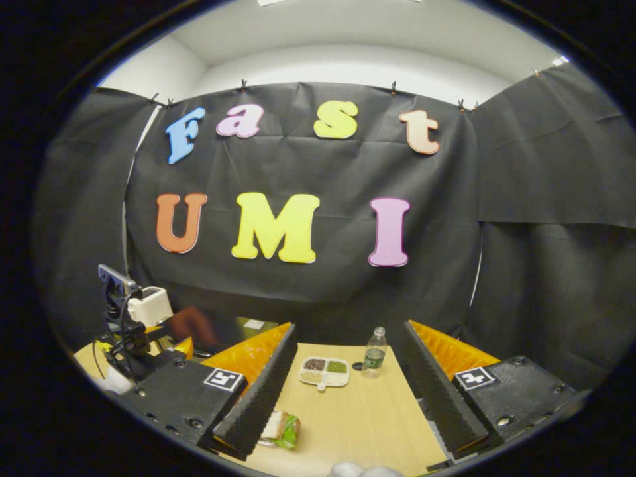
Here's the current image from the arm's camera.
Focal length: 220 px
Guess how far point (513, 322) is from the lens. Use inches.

18.7 in

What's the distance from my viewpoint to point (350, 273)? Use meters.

0.837 m

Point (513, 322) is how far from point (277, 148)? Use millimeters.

1265 mm

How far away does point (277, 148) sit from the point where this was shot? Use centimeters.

84.2 cm

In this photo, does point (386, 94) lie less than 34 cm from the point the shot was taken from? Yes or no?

no

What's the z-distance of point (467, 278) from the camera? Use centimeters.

78.5 cm

